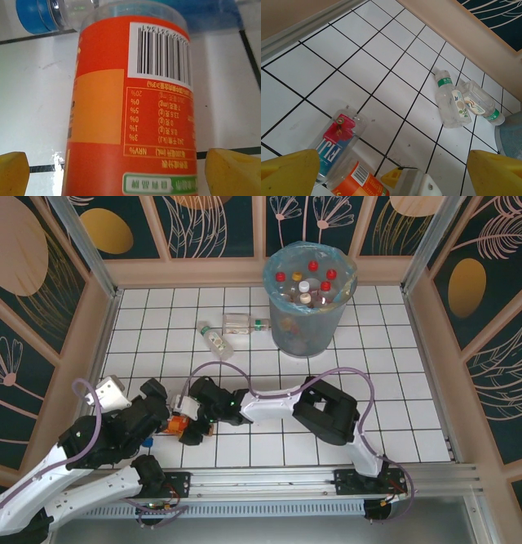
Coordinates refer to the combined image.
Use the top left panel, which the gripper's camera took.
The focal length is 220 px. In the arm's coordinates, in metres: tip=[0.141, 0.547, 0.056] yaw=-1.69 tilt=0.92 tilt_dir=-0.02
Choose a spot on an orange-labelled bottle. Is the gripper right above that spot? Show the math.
Orange-labelled bottle: at (127, 129)
Where the gripper would land: (115, 162)
Gap right in the picture ≈ 0.007 m
Gap up in the picture ≈ 0.009 m
Picture right, in the arm's axes = (cos(yaw), sin(yaw)) = (cos(-1.69), sin(-1.69)) = (-0.119, -0.993)
Picture up, in the arm's axes = (-sin(yaw), cos(yaw)) = (0.993, -0.119)
Move = gap right × picture right + gap up × picture up = 0.007 × (-0.119, -0.993) + 0.009 × (0.993, -0.119) = (0.008, -0.008) m
New position = tip + move = (0.141, 0.547) + (0.008, -0.008) = (0.149, 0.539) m
Length of the move = √(0.008² + (-0.008)²) = 0.011 m
Lined up (within 0.02 m)? 0.011 < 0.02, so yes
